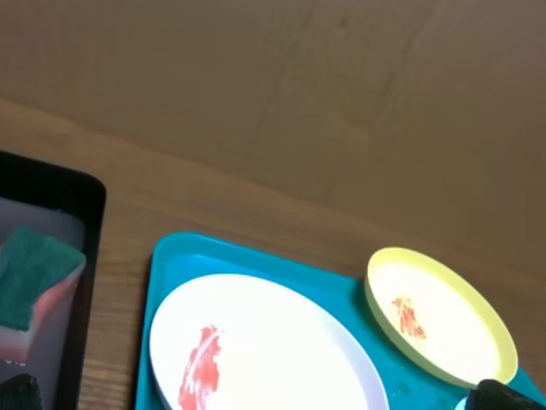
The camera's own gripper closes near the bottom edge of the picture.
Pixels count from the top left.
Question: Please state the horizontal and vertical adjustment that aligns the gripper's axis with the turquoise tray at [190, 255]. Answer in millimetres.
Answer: Go 62 mm left and 122 mm down.

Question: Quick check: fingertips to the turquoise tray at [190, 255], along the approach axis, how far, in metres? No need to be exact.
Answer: Roughly 0.30 m.

